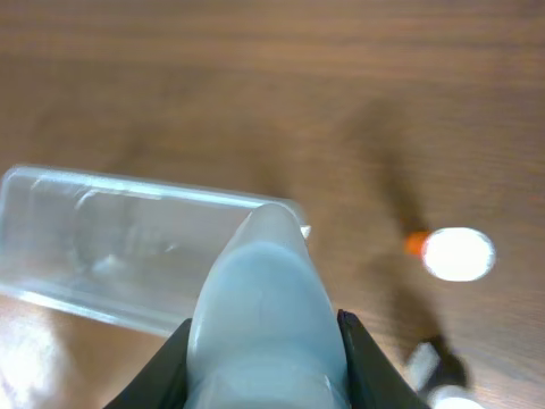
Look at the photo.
What's the distance from my viewpoint to the spot at pixel <513, 163>? I need it in mm. Number only.
366
What's the distance from my viewpoint to the spot at pixel <44, 303>? I need it in mm. Number only.
466
What's the distance from my viewpoint to the spot at pixel <478, 177>? I need it in mm. Number only.
372
What's the distance from my viewpoint to the spot at pixel <220, 86>? I need it in mm. Number only.
432
What's the distance from my viewpoint to the spot at pixel <27, 52>? I need it in mm. Number only.
494
What's the distance from my viewpoint to the spot at pixel <39, 22>? I need it in mm. Number only.
493
